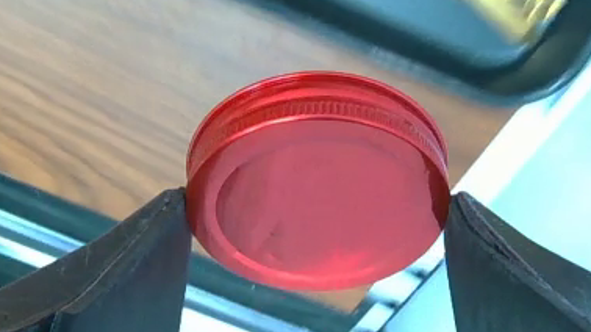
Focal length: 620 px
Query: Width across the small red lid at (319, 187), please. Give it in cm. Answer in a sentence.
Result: The width of the small red lid at (319, 187) is 5.9 centimeters.
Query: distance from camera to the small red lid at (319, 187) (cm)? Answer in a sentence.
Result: The distance from the camera to the small red lid at (319, 187) comes out to 14.0 centimeters.
